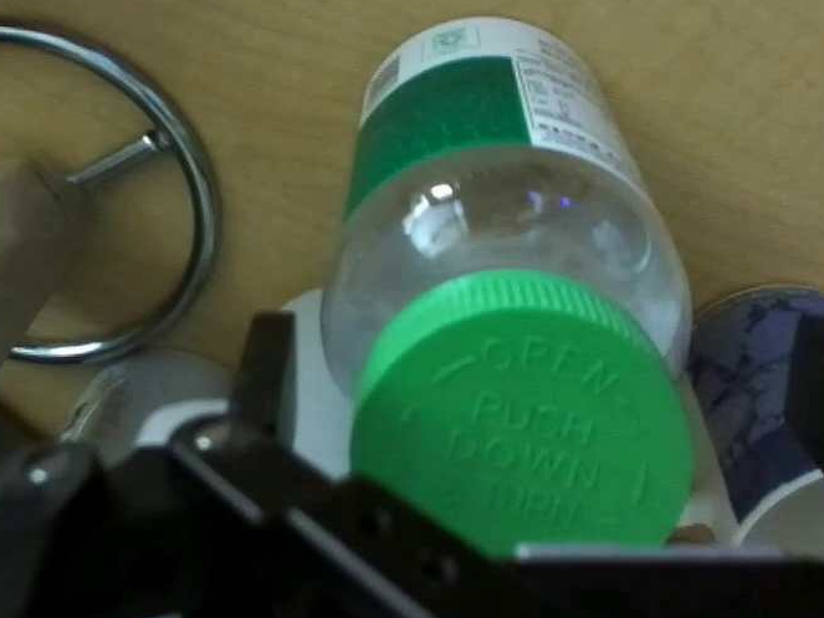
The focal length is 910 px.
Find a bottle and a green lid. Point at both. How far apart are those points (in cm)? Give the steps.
Bottle: at (507, 307), depth ≈ 14.7 cm
Green lid: at (518, 429), depth ≈ 15.0 cm
Gap in the image plane ≈ 2.0 cm
Depth gap = 15.0 - 14.7 = 0.3 cm
Distance = √(gap in the image plane² + depth gap²) = √(2.0² + 0.3²) = 2.0 cm
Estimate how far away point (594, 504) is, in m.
0.153
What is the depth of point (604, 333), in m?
0.148
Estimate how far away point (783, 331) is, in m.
0.299
